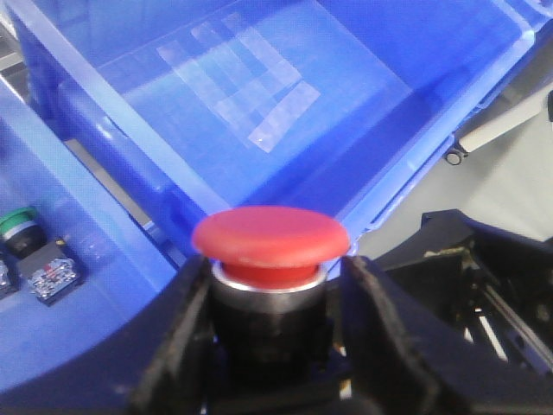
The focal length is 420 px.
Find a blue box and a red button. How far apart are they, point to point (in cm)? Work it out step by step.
Blue box: pixel (213, 105), depth: about 49.9 cm
Red button: pixel (270, 246), depth: about 8.4 cm
Offset in the image plane: about 13.1 cm
Depth offset = 49.9 - 8.4 = 41.5 cm
Straight-line distance = sqrt(offset in the image plane^2 + depth offset^2) = sqrt(13.1^2 + 41.5^2) = 43.5 cm
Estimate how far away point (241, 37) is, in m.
0.56
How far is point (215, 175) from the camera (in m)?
0.46
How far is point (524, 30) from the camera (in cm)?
46.5
